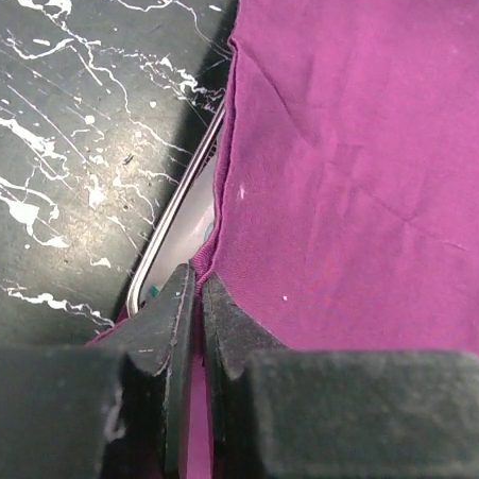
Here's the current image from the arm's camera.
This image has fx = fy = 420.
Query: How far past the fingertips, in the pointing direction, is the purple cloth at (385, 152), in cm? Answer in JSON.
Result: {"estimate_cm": 16.1}
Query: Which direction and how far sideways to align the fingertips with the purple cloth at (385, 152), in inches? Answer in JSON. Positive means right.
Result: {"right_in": 5.3}
